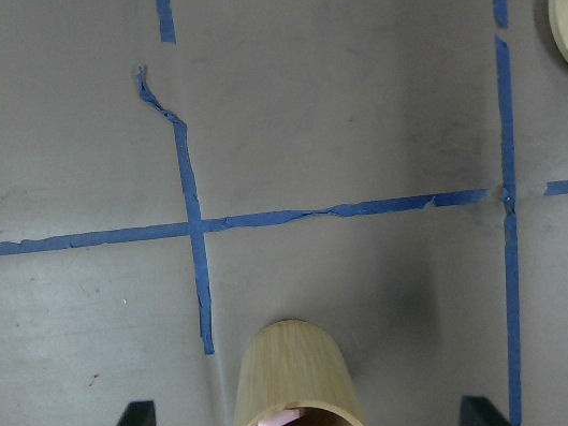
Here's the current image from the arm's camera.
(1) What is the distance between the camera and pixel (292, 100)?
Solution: In this image, the depth of pixel (292, 100) is roughly 36.1 cm.
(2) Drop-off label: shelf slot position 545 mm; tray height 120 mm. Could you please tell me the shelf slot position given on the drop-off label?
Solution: The shelf slot position is 545 mm.
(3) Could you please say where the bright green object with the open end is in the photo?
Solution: It's tan, not green, near the bottom centre.
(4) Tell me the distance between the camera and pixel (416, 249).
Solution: In camera coordinates, pixel (416, 249) has a depth of 37.8 cm.
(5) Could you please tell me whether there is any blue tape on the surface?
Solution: Yes, there are strips of blue tape on the surface.
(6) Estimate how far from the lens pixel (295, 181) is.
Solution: The distance from the camera to pixel (295, 181) comes out to 36.9 cm.
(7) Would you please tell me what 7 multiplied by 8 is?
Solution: 7 multiplied by 8 is 56.
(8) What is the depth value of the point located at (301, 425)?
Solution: The point located at (301, 425) sits 36.3 cm from the camera.
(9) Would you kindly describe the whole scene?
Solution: The photo looks down on a greyish surface marked with lines of blue tape, some of them torn or uneven. A tan, rounded object with an open end sits near the bottom, and part of a pale round object shows at the top right corner. Dark shapes are partly visible along the bottom edge.
